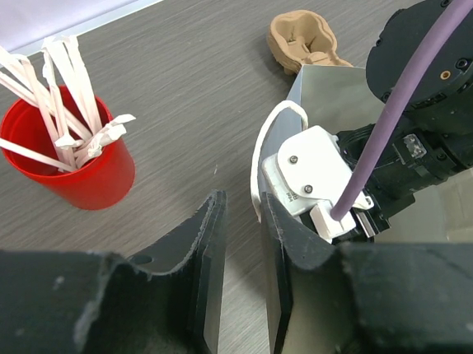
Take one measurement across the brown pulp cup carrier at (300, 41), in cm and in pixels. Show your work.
Actual size ~ 11.4 cm
Opposite edges: (268, 45), (335, 37)
Size in the image = sqrt((335 - 268)**2 + (45 - 37)**2) = 67 px
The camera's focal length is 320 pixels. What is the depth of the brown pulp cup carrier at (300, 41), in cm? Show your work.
Depth = focal length * actual size / size in the image = 320 * 11.4 / 67 = 54.4 cm
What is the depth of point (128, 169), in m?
0.43
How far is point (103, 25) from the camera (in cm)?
55.7
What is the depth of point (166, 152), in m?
0.49
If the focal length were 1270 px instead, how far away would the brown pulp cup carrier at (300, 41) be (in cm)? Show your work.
Depth = focal length * actual size / size in the image = 1270 * 11.4 / 67 = 216.1 cm
